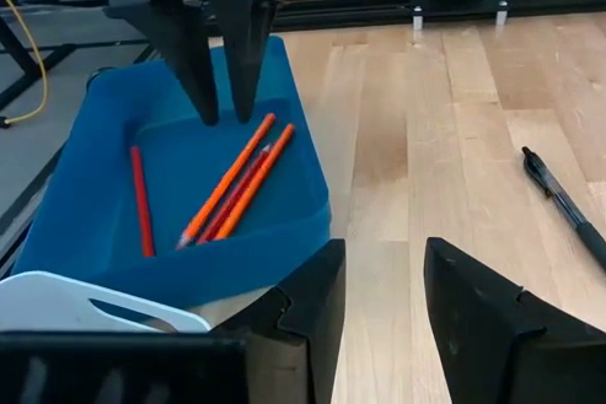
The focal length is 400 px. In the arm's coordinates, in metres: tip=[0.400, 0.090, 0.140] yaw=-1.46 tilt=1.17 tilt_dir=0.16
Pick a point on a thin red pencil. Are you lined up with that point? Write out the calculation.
Thin red pencil: at (146, 236)
Going straight down, the gripper lands: below the image
Gap right in the image ≈ -0.190 m
Gap up in the image ≈ 0.136 m
Image right, in the arm's axes = (cos(yaw), sin(yaw)) = (cos(-1.46), sin(-1.46)) = (0.111, -0.994)
Image up, in the arm's axes = (-sin(yaw), cos(yaw)) = (0.994, 0.111)
Move = gap right * image right + gap up * image up = -0.190 * (0.111, -0.994) + 0.136 * (0.994, 0.111) = (0.114, 0.204) m
Target = tip + move = (0.400, 0.090) + (0.114, 0.204) = (0.514, 0.294) m
Distance to move = sqrt(0.114^2 + 0.204^2) = 0.234 m
Lined up (within 0.02 m)? 0.234 >= 0.02, so no
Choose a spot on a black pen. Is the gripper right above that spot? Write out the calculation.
Black pen: at (535, 166)
Going straight down, the gripper lands: below the image
Gap right in the image ≈ 0.122 m
Gap up in the image ≈ 0.179 m
Image right, in the arm's axes = (cos(yaw), sin(yaw)) = (cos(-1.46), sin(-1.46)) = (0.111, -0.994)
Image up, in the arm's axes = (-sin(yaw), cos(yaw)) = (0.994, 0.111)
Move = gap right * image right + gap up * image up = 0.122 * (0.111, -0.994) + 0.179 * (0.994, 0.111) = (0.191, -0.101) m
Target = tip + move = (0.400, 0.090) + (0.191, -0.101) = (0.591, -0.011) m
Distance to move = sqrt(0.191^2 + (-0.101)^2) = 0.216 m
Lined up (within 0.02 m)? 0.216 >= 0.02, so no
